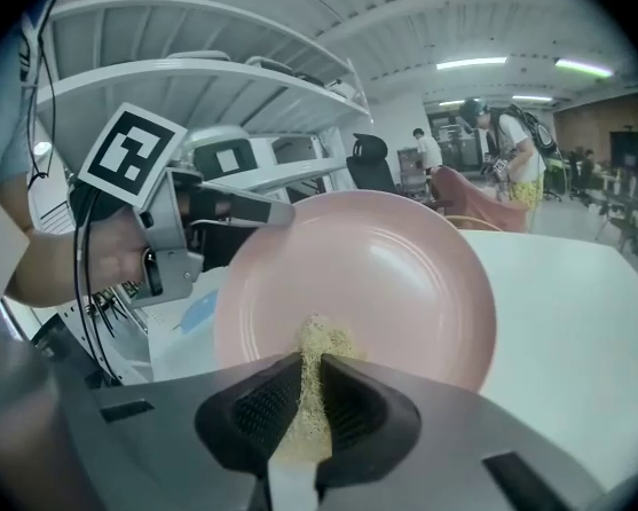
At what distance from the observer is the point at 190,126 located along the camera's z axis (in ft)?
2.087

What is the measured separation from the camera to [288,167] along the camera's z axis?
23.31 inches

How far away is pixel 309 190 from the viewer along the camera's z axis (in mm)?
4264

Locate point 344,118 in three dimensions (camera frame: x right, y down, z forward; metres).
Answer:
(0.219, -1.172, 1.282)

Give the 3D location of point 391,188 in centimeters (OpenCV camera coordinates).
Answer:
(47.1, -44.3, 106.5)

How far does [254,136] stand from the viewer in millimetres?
1104

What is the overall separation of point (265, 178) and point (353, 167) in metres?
0.512

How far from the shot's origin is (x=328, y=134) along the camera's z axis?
5.180 feet

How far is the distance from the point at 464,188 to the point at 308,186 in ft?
12.363

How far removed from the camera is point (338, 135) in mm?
1634

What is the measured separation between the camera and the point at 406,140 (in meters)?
3.817

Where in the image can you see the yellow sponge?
[315, 358]

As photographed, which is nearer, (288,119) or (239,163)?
(239,163)

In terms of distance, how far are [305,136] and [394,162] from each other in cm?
370.1

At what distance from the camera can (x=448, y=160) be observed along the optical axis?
4018mm

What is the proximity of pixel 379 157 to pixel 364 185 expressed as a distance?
0.315 m

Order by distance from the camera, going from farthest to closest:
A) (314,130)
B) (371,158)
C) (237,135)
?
(314,130), (371,158), (237,135)

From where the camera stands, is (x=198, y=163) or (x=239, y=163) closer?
(x=198, y=163)
